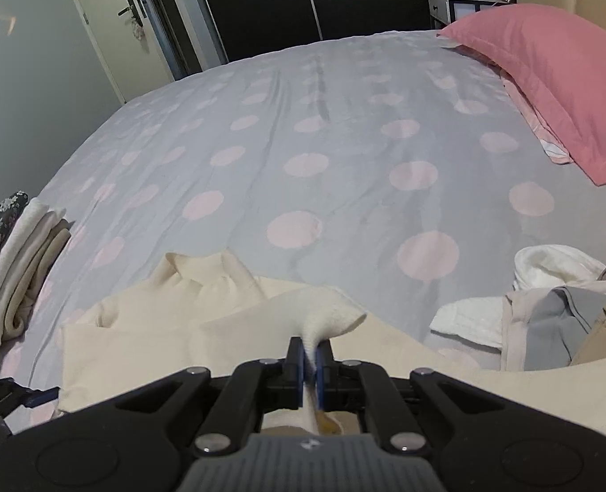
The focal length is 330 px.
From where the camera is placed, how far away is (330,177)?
495 mm

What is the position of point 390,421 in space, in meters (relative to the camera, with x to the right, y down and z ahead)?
(0.018, 0.037, 0.061)

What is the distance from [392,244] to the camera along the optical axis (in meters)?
0.376

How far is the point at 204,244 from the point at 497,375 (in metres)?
0.397

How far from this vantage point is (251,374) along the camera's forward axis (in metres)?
0.088

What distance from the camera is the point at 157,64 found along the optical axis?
6.276 ft

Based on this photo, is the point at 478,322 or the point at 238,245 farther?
the point at 238,245

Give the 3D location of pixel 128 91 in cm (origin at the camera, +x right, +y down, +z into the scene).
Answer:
(-141.6, -126.3, 220.1)

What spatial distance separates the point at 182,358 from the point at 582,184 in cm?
59.0

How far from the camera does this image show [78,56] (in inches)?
71.63

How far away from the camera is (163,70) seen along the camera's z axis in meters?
1.945

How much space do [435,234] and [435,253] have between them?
30 millimetres

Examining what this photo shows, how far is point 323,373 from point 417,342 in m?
0.218

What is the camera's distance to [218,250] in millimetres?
440

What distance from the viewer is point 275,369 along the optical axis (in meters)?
0.097

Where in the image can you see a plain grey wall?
(20,101)

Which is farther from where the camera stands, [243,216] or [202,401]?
[243,216]
